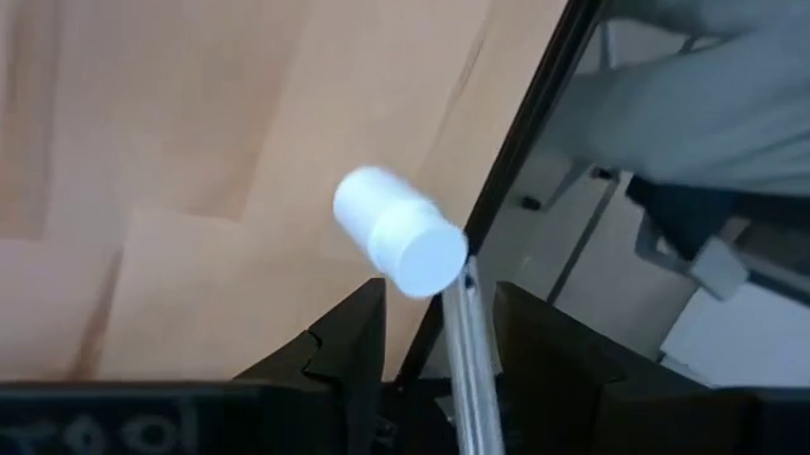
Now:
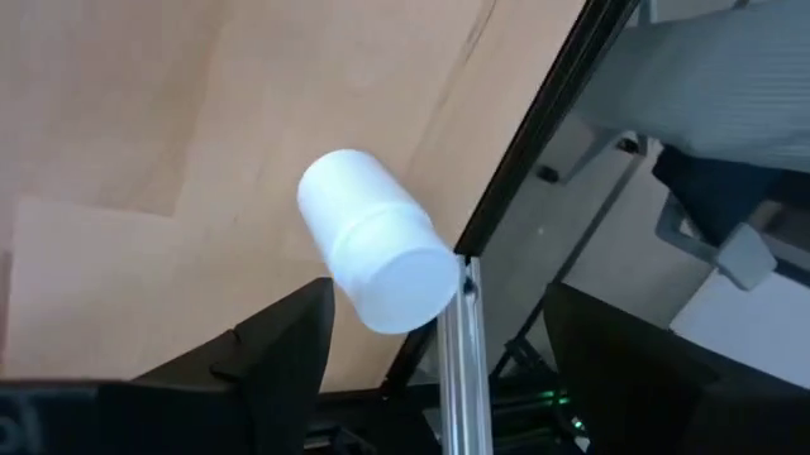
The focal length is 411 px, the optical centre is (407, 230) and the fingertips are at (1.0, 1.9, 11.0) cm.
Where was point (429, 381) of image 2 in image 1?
[438, 374]
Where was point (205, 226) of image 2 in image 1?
[266, 232]
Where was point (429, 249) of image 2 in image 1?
[440, 228]
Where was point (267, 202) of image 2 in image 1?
[310, 212]
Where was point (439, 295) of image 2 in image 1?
[450, 268]
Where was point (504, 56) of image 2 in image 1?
[486, 95]
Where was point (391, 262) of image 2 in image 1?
[415, 239]
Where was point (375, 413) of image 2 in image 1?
[394, 400]
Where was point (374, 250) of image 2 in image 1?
[401, 232]
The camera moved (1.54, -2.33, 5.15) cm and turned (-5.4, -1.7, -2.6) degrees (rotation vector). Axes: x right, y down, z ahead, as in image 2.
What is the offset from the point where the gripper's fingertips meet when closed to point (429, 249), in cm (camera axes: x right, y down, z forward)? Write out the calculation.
Match in image 1: (440, 228)
Lens distortion: small
With the camera's turn undone = (440, 228) rotated by (5.4, 1.7, 2.6) degrees = (453, 191)
Shift in y = 191 - 249 = -58 px
Pixels from centre = 191 - 230 = -39 px
Depth = (focal length · move down - pixels from centre · move ahead) / shift = (411 · (-2.33) - (-39) · 5.15) / (-58) = (-957.63 - (-200.85)) / (-58) = -756.78 / (-58) = 13.0 cm
Right of the camera = (x - centre x) · depth / focal length = (429 - 407) · 13.0 / 411 = 0.7 cm
Down from the camera = (y - centre y) · depth / focal length = (249 - 230) · 13.0 / 411 = 0.6 cm
From the fingertips = (right, down, depth) - fingertips = (0.7, 0.6, 13.0) - (1.0, 1.9, 11.0) = (-0.3, -1.3, 2.0) cm
Between the fingers? no
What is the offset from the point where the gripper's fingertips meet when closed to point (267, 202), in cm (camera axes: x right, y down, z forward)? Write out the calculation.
Match in image 1: (310, 212)
Lens distortion: small
With the camera's turn undone = (310, 212) rotated by (5.4, 1.7, 2.6) degrees = (324, 169)
Shift in x = 324 - 267 = 57 px
Pixels from centre = 324 - 407 = -83 px
Depth = (focal length · move right - pixels from centre · move ahead) / shift = (411 · 1.54 - (-83) · 5.15) / 57 = (632.94 - (-427.45)) / 57 = 1060.39 / 57 = 18.6 cm
Right of the camera = (x - centre x) · depth / focal length = (267 - 407) · 18.6 / 411 = -6.3 cm
Down from the camera = (y - centre y) · depth / focal length = (202 - 230) · 18.6 / 411 = -1.3 cm
From the fingertips = (right, down, depth) - fingertips = (-6.3, -1.3, 18.6) - (1.0, 1.9, 11.0) = (-7.3, -3.2, 7.6) cm
Between the fingers? no
